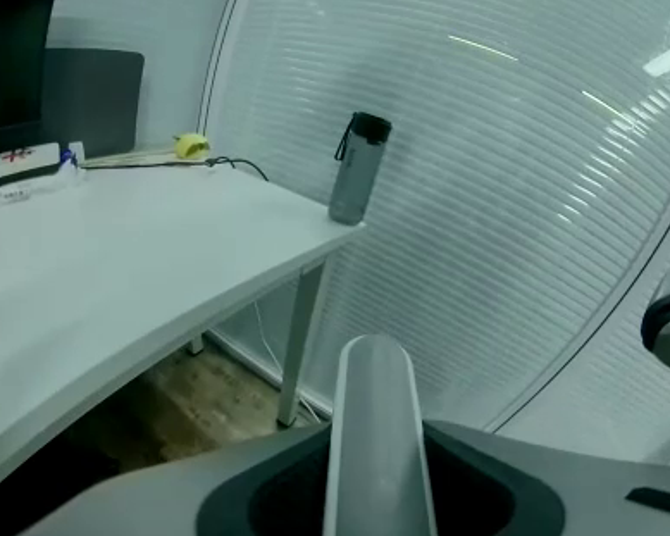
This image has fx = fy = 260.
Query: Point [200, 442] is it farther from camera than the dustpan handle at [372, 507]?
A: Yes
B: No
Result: A
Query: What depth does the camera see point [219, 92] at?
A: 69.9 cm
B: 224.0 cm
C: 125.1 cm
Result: A
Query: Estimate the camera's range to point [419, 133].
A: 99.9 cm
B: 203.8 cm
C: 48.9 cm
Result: C
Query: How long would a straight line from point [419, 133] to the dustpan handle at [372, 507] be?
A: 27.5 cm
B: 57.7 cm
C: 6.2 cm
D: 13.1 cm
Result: B
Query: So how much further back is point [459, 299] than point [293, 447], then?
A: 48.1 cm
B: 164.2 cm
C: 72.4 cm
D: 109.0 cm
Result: A
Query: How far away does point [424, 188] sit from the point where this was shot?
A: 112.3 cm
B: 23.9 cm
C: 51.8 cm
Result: C
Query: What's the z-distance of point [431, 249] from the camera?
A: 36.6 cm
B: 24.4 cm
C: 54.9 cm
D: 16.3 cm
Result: C
